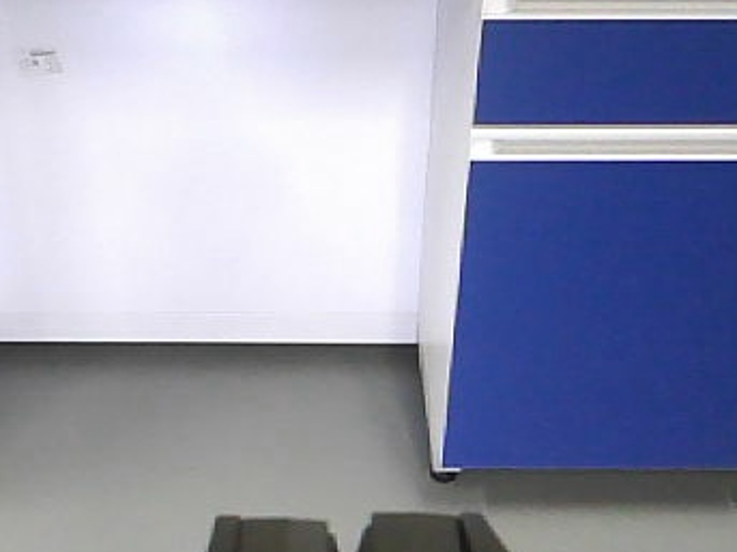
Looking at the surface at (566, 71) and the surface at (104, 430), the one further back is the surface at (104, 430).
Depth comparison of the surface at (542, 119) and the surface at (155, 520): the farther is the surface at (155, 520).
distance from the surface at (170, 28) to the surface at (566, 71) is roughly fifty-six centimetres
